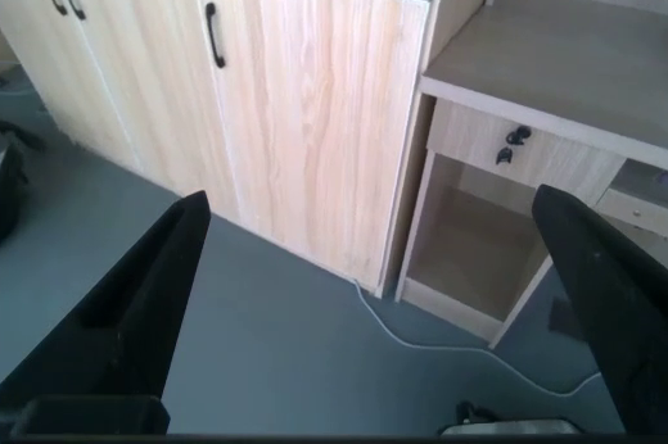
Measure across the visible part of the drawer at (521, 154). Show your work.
True size ≈ 28.6 cm
Edge pixels: (431, 125), (609, 182)
Apparent size = sqrt((609 - 431)^2 + (182 - 125)^2) = 187 px
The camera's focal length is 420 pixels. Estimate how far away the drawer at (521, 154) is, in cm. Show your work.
Depth = focal length * true size / apparent size = 420 * 28.6 / 187 = 64.2 cm
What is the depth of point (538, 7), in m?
0.832
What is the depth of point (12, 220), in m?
1.259
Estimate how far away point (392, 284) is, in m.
1.153
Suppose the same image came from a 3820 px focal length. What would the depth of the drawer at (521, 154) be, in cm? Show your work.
Depth = focal length * true size / apparent size = 3820 * 28.6 / 187 = 584.2 cm
